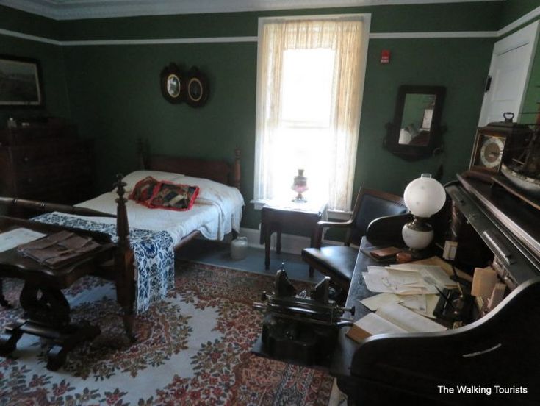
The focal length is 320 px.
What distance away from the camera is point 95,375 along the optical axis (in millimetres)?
1937

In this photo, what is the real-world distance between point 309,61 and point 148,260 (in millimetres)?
2447

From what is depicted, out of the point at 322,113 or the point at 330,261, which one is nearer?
the point at 330,261

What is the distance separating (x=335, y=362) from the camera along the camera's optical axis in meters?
1.03

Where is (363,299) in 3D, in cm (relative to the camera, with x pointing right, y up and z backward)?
(39, -41, -136)

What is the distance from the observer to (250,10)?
3.33m

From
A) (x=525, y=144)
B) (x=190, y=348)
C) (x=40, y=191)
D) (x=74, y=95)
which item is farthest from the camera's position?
(x=74, y=95)

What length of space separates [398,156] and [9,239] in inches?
128

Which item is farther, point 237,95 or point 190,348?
point 237,95

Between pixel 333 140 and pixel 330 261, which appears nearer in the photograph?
pixel 330 261

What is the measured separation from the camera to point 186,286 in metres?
2.94

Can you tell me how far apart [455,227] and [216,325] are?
1743 millimetres

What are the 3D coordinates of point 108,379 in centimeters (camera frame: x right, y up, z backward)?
(-96, -104, -191)

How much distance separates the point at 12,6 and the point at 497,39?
4929mm

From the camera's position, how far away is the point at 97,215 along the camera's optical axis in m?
2.48

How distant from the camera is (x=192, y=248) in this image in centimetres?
378

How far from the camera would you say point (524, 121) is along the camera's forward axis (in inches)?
83.4

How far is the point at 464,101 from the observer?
9.77ft

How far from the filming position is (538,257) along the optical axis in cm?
87

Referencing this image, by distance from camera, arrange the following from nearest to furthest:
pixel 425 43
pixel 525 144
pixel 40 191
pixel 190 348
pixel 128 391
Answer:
pixel 525 144 → pixel 128 391 → pixel 190 348 → pixel 425 43 → pixel 40 191

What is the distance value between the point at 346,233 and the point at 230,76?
211cm

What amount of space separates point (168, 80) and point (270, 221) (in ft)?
6.68

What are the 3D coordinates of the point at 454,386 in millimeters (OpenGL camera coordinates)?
(534, -531, -938)
